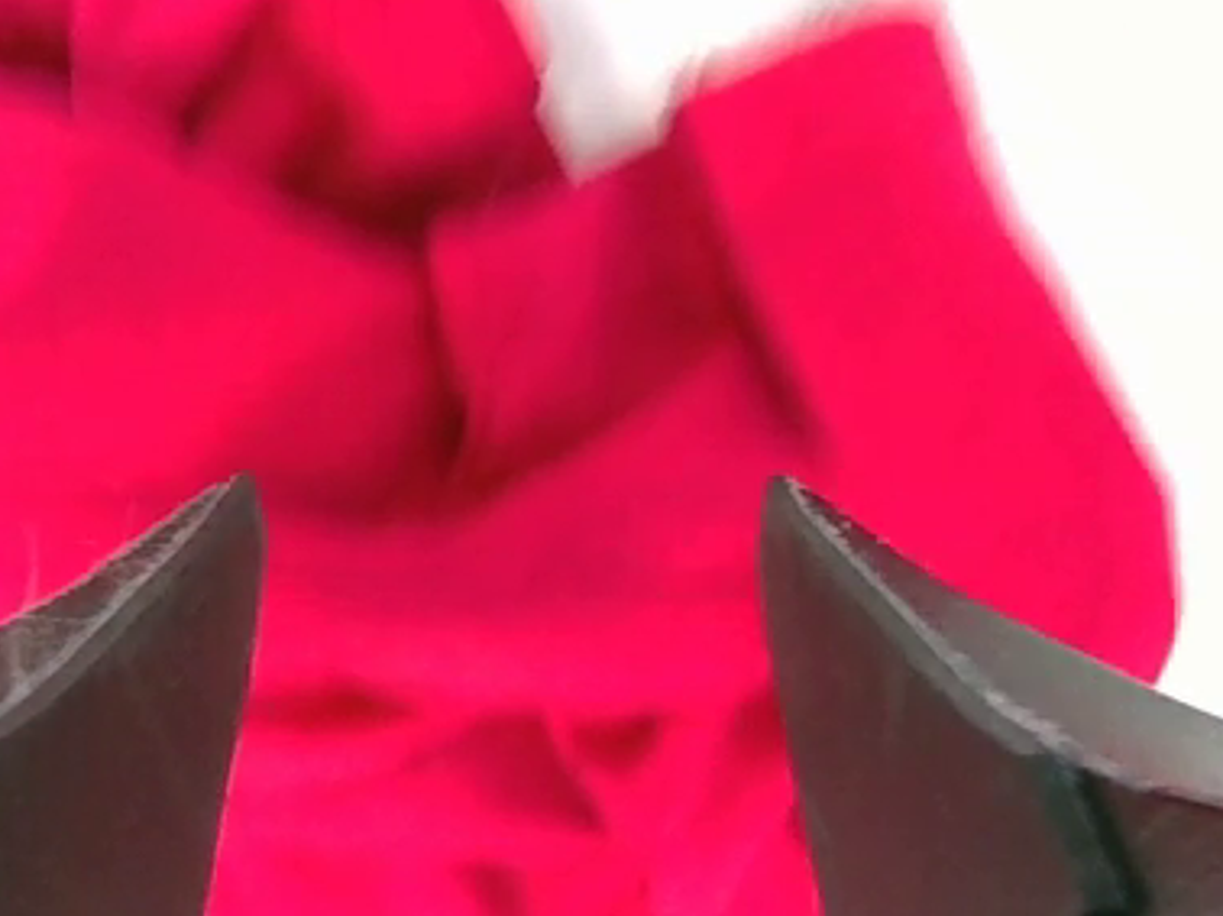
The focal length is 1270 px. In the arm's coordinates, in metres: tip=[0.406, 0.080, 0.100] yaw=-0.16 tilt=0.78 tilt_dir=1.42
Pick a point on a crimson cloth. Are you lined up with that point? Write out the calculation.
Crimson cloth: at (186, 195)
Where the gripper would land if it went straight down: (513, 428)
Gap right in the picture ≈ -0.054 m
Gap up in the picture ≈ 0.041 m
Picture right, in the arm's axes = (cos(yaw), sin(yaw)) = (cos(-0.16), sin(-0.16)) = (0.987, -0.159)
Picture up, in the arm's axes = (-sin(yaw), cos(yaw)) = (0.159, 0.987)
Move = gap right · picture right + gap up · picture up = -0.054 · (0.987, -0.159) + 0.041 · (0.159, 0.987) = (-0.047, 0.049) m
Goal = tip + move = (0.406, 0.080) + (-0.047, 0.049) = (0.359, 0.129) m
Distance to move = √((-0.047)² + 0.049²) = 0.068 m
Lined up (within 0.02 m)? 0.068 ≥ 0.02, so no
